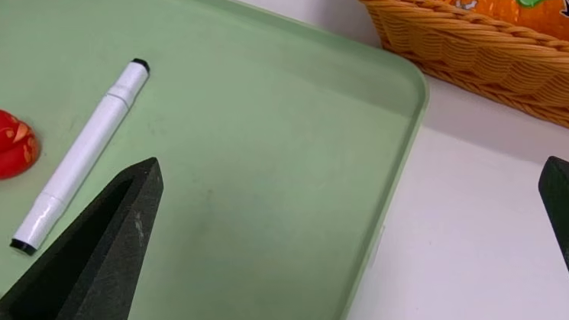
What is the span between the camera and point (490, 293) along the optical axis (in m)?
0.29

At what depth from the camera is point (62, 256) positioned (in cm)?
8.5

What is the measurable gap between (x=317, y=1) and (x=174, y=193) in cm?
20.4

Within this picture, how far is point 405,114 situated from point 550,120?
0.10 metres

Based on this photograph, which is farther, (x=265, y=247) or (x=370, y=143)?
(x=370, y=143)

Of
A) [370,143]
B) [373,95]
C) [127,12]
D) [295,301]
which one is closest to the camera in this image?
[295,301]

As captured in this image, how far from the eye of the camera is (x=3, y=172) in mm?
317

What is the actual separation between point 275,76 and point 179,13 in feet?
0.33

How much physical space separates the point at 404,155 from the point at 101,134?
0.658ft

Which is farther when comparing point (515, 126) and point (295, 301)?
point (515, 126)

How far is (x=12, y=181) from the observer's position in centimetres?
32.7

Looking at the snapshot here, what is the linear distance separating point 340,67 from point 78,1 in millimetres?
217

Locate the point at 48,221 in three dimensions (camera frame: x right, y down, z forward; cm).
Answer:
(-14.1, 3.7, 30.1)

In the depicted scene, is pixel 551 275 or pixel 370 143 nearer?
pixel 551 275

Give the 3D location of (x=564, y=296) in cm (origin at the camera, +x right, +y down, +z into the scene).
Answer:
(17.0, 8.3, 28.7)

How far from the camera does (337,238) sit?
1.004 feet

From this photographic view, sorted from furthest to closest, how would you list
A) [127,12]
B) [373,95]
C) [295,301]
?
1. [127,12]
2. [373,95]
3. [295,301]

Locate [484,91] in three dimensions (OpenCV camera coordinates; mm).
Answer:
(146, -50, 359)

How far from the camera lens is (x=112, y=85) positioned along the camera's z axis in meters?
0.35

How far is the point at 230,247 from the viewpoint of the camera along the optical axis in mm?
303

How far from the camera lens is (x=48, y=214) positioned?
0.987ft

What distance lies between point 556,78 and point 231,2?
24.2cm

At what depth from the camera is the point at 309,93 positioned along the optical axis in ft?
1.20
